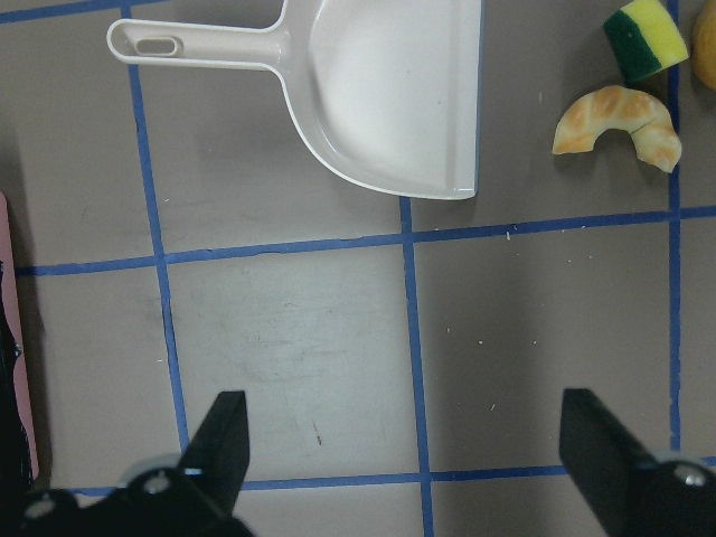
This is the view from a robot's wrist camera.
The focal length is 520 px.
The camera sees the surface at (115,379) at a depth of 0.52 metres.
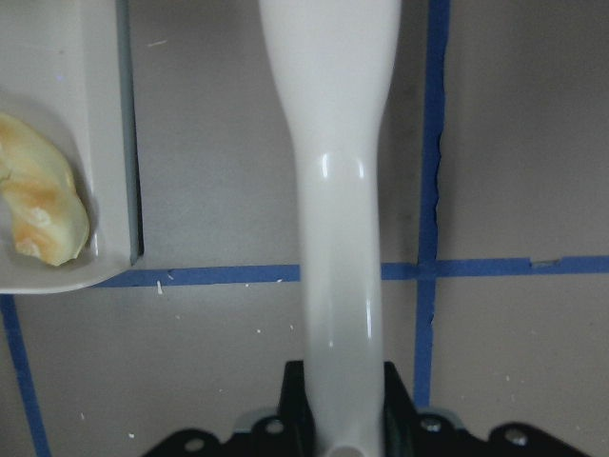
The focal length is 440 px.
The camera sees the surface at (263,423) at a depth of 0.11 metres.
